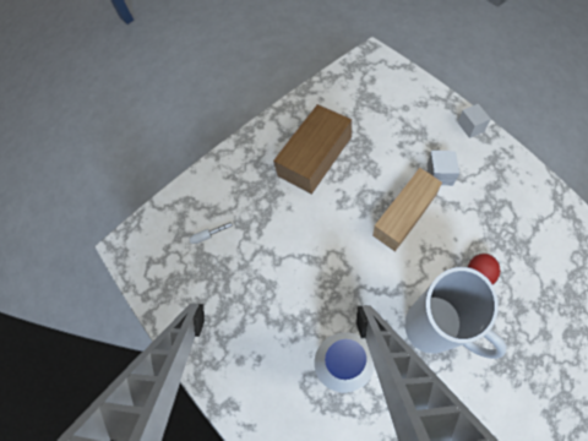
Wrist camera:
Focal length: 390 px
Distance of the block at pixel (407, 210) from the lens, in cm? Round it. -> 43cm
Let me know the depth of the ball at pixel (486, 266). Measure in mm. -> 386mm
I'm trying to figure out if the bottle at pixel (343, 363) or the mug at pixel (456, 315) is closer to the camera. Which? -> The bottle
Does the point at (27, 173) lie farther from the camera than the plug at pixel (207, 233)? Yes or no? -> Yes
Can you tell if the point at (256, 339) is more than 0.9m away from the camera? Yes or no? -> No
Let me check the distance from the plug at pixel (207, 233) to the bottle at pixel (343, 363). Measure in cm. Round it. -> 26cm
